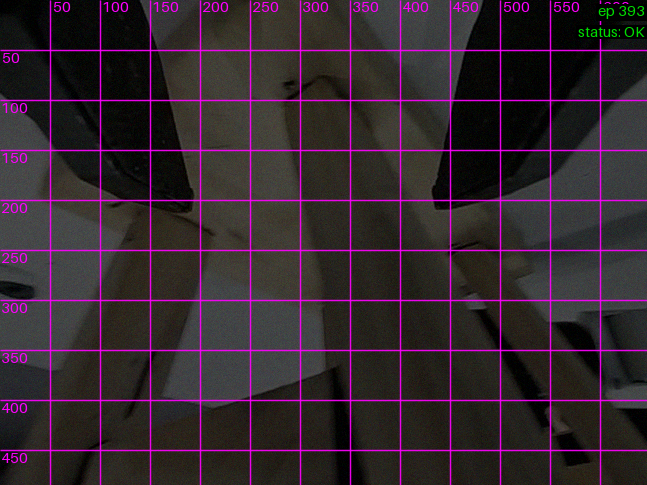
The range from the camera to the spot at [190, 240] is 19.0 centimeters.
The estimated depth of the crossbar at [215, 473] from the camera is 9.3 centimeters.
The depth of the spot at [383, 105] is 14.5 centimeters.
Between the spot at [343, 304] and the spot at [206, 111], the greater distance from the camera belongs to the spot at [206, 111].
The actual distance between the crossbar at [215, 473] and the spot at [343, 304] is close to 4.7 centimeters.
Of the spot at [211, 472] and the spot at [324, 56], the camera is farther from the spot at [324, 56].
